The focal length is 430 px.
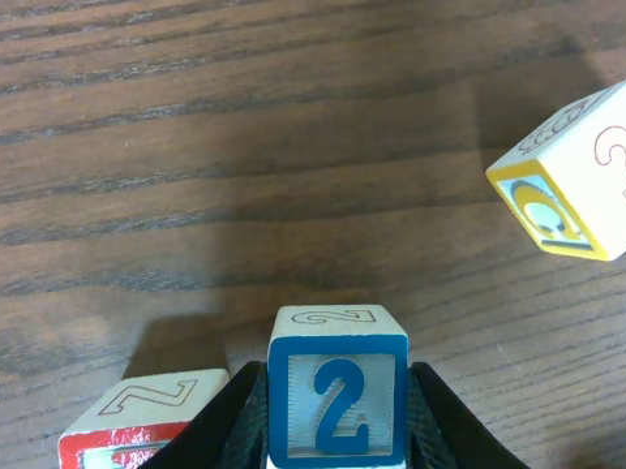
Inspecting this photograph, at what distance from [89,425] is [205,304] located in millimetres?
39

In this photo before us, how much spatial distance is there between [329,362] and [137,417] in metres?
0.043

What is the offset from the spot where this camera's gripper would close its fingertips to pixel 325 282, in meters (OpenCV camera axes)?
(0.000, -0.021, 0.023)

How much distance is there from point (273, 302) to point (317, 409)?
37mm

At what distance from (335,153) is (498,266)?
2.24 inches

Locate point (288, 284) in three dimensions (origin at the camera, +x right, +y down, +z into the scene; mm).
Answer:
(-6, 14, 118)

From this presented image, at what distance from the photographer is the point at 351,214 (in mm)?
118

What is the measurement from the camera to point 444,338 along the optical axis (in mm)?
120

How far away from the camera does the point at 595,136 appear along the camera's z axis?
0.088m

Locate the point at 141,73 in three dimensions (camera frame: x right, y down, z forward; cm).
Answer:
(-4.6, -4.3, 11.5)

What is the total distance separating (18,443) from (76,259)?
0.175 feet

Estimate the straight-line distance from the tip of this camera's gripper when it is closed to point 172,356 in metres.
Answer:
0.048

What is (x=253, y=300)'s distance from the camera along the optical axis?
118 mm

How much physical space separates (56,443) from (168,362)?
0.038 meters

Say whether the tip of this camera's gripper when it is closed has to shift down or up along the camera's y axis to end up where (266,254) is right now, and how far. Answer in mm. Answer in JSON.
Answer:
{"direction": "up", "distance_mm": 28}

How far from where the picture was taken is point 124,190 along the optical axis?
116 millimetres

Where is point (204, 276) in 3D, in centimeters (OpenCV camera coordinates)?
(-3.0, 1.2, 11.8)

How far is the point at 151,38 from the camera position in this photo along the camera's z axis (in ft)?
0.378

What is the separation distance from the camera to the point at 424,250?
0.119m

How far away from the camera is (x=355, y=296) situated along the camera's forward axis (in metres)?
0.119

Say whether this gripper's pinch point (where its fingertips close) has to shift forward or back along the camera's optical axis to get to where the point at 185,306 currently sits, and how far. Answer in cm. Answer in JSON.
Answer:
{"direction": "forward", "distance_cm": 2.3}

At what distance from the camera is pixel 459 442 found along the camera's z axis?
59 millimetres
